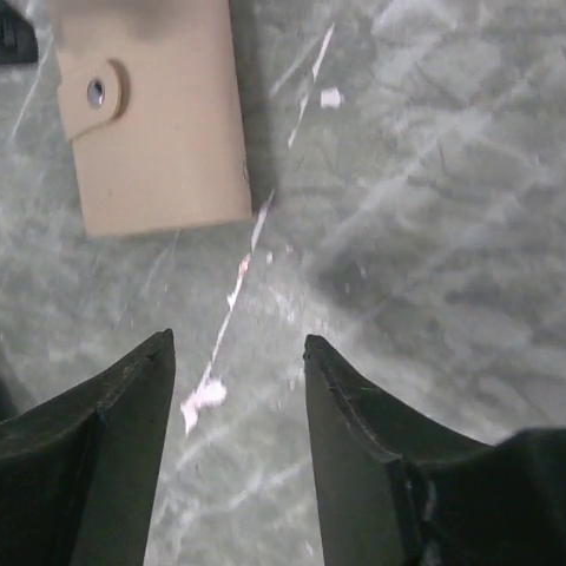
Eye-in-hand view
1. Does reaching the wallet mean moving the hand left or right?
left
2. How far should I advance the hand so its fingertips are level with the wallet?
around 8.3 cm
